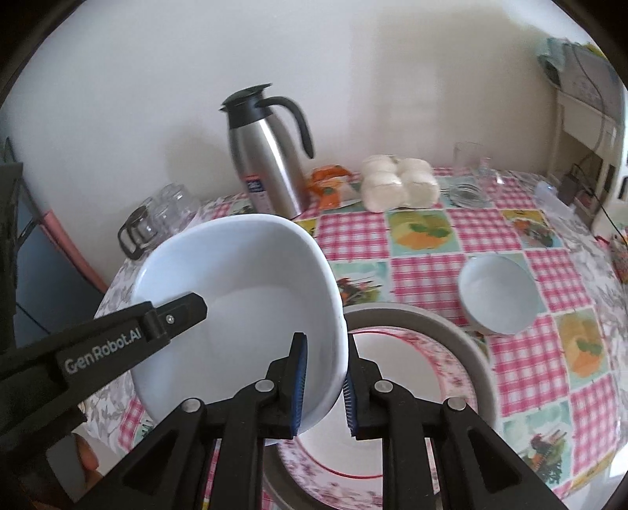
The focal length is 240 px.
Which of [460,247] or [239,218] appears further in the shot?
[460,247]

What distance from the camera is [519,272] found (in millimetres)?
229

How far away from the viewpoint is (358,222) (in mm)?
422

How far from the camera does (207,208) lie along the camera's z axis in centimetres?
62.0

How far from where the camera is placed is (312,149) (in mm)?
380

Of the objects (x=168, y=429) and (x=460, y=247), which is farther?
(x=460, y=247)

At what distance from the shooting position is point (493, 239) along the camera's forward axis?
1.068 feet

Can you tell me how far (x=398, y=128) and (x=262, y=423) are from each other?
0.613 m

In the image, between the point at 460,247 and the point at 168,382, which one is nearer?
the point at 168,382

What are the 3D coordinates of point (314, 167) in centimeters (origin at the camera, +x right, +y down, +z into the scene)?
(-0.9, -28.4, 58.3)

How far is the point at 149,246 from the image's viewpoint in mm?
550

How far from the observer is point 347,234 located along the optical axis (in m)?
0.408

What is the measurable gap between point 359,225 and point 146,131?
68.1 cm

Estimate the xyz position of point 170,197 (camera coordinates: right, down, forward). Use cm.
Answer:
(-39.9, -21.5, 53.7)

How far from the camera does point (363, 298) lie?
1.060 ft

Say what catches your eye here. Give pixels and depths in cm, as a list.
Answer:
- wall [392, 78]: 38.3 cm
- steel jug [270, 157]: 38.7 cm

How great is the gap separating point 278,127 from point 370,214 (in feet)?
0.773

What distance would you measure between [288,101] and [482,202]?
0.400m
